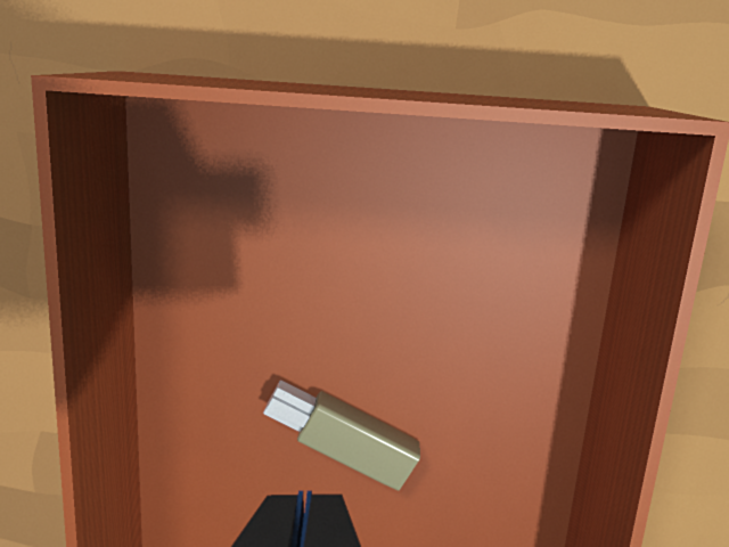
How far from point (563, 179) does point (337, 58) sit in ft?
0.276

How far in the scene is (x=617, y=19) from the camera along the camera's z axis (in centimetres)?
22.1

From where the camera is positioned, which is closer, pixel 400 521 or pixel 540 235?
pixel 540 235

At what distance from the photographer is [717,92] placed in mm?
227

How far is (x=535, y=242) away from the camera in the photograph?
0.788 feet

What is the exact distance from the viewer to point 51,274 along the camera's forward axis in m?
0.191

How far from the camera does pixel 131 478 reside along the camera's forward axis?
0.264 m

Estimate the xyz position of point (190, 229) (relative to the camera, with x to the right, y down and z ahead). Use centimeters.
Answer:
(-6.0, -1.5, 24.3)

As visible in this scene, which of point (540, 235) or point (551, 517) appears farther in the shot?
point (551, 517)

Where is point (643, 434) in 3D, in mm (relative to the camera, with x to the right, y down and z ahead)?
(82, 47, 206)

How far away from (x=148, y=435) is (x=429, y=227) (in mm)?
133

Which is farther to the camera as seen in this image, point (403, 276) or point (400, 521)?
point (400, 521)

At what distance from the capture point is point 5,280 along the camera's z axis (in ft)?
0.836

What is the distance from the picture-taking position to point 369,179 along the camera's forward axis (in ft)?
0.774

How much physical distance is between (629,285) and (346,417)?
10.6 cm

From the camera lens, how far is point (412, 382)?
0.844 feet

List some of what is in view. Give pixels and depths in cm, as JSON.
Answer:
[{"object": "bin", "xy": [365, 302], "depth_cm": 24.9}, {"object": "plug", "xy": [346, 434], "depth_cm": 25.0}]

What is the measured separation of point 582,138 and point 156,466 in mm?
197
